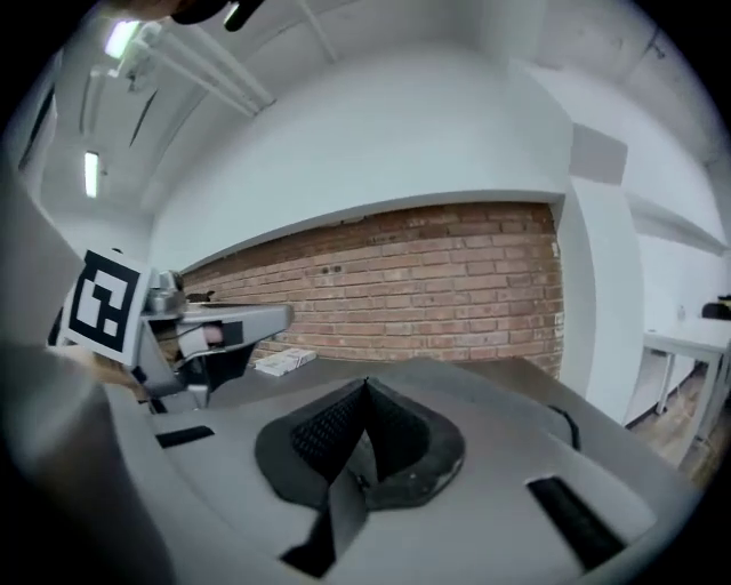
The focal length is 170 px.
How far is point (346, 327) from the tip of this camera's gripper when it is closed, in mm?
714

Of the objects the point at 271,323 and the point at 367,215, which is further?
the point at 367,215

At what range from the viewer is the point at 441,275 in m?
0.686

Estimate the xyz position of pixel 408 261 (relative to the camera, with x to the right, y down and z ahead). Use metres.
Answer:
(0.183, -0.143, 0.729)

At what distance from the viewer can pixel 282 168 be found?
2.621 ft

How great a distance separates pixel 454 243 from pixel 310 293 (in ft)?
2.378

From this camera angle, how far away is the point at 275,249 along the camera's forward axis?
3.142 feet

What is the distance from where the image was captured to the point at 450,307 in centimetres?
67.2

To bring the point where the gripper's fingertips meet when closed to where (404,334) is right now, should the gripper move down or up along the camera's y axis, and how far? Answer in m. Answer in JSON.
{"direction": "down", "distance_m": 0.121}

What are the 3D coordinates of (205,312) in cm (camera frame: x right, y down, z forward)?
(-12.5, 1.4, 10.5)

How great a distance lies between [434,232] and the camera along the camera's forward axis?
695 mm

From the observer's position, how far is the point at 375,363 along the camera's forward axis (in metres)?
0.735

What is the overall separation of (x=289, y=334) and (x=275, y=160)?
3.434 feet

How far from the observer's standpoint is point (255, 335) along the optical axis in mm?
129

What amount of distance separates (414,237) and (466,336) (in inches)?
18.87

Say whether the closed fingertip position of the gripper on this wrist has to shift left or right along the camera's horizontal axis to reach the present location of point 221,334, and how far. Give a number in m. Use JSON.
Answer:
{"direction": "left", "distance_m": 0.104}

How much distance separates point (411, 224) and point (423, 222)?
0.169 feet

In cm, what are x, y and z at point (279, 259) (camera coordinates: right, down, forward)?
(-51.2, -20.2, 94.8)

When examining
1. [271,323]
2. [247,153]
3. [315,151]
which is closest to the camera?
[271,323]

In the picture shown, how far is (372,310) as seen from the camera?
0.772 metres

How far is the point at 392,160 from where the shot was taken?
0.615m

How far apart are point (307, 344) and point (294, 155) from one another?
105.6 centimetres

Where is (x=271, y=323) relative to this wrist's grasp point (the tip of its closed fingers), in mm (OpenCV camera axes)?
(-76, -27, 33)

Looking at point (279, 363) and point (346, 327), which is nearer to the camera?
point (279, 363)

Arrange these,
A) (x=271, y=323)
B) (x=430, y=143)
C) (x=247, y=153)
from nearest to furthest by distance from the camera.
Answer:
(x=271, y=323)
(x=430, y=143)
(x=247, y=153)

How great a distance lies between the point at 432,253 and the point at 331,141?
2.509 feet
